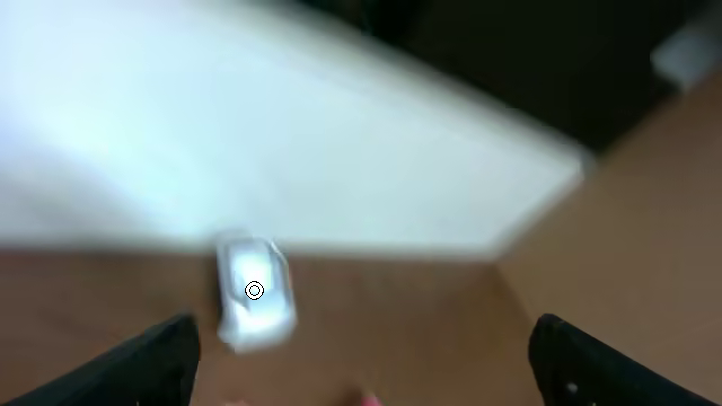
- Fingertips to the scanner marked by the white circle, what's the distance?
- Looks like 17.6 inches.
